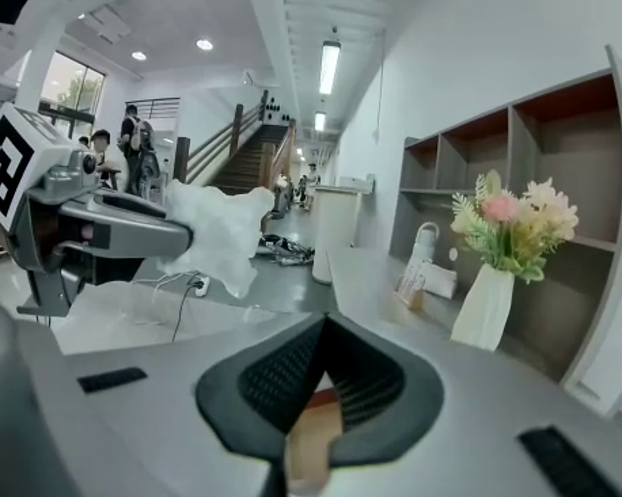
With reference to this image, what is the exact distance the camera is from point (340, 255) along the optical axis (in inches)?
36.82

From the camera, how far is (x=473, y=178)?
0.561m

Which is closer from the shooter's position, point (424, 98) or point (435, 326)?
point (435, 326)

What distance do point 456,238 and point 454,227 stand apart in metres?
0.524

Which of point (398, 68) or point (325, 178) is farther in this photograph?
point (325, 178)

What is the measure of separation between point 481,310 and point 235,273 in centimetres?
31.1

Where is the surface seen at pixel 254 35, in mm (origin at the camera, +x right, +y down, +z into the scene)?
(-970, -3253, 2173)

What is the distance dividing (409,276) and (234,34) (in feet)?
13.277

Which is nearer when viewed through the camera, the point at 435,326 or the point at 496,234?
the point at 496,234

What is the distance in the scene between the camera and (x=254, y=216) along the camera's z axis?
159 mm

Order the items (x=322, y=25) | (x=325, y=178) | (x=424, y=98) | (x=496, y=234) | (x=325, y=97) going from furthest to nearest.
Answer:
(x=325, y=178) > (x=325, y=97) > (x=322, y=25) > (x=424, y=98) > (x=496, y=234)

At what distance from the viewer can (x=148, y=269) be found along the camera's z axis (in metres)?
1.440

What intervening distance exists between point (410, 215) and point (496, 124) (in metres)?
0.591

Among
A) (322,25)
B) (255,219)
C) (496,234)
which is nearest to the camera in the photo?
(255,219)

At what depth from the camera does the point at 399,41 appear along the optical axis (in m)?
1.039

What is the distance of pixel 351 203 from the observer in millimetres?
1469

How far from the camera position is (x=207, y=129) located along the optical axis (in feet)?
10.660

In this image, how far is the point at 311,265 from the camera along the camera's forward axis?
78.34 inches

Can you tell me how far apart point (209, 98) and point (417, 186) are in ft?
13.345

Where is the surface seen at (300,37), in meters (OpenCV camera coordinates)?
(-0.171, -2.456, 1.681)

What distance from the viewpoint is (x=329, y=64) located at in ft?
5.759

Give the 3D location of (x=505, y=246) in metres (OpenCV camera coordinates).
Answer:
(0.242, 0.007, 0.198)

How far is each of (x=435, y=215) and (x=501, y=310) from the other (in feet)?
2.256
